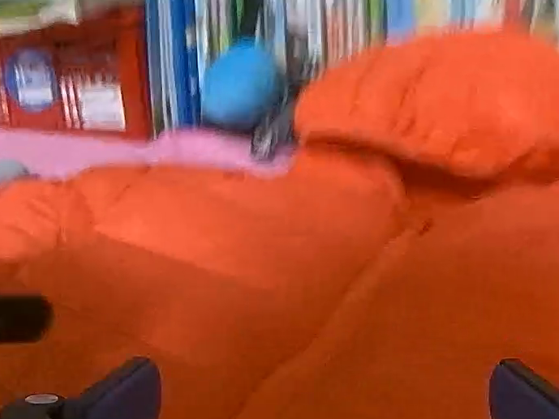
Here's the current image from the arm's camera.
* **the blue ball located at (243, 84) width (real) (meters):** 0.081
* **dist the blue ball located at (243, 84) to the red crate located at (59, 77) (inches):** 9.9
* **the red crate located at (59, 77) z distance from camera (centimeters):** 61.1
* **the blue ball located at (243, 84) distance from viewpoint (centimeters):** 50.7
